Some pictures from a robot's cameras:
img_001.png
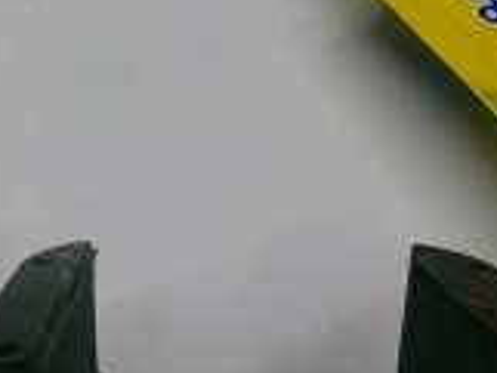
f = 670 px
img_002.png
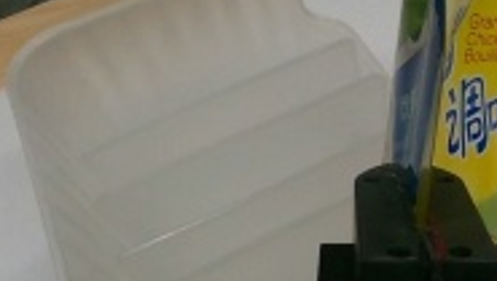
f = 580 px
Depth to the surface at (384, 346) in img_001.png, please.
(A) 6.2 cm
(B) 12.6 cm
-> B
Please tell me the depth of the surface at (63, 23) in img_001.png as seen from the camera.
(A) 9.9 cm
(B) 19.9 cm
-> B
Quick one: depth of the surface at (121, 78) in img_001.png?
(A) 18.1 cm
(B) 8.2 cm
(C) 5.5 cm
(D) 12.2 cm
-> A
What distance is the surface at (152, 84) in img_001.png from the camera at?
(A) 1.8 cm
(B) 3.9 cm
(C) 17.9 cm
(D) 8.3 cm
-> C
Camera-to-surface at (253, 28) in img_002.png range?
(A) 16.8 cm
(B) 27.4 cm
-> B
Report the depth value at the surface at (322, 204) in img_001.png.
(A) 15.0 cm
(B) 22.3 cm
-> A
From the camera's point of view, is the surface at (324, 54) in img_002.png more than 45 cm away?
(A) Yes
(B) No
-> B
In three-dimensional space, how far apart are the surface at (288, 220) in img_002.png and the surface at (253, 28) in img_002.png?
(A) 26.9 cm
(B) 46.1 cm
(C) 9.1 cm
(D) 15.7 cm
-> C
